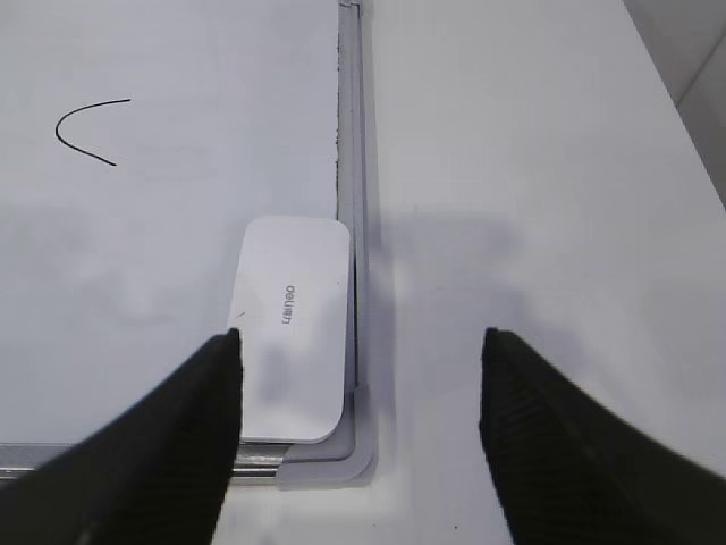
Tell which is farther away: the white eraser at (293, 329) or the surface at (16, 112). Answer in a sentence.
It's the surface at (16, 112).
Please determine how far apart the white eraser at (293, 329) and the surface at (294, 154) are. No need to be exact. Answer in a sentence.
They're about 16 cm apart.
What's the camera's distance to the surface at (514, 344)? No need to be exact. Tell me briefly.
Depth: 11 cm.
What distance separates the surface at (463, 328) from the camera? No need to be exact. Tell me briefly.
Depth: 35 cm.
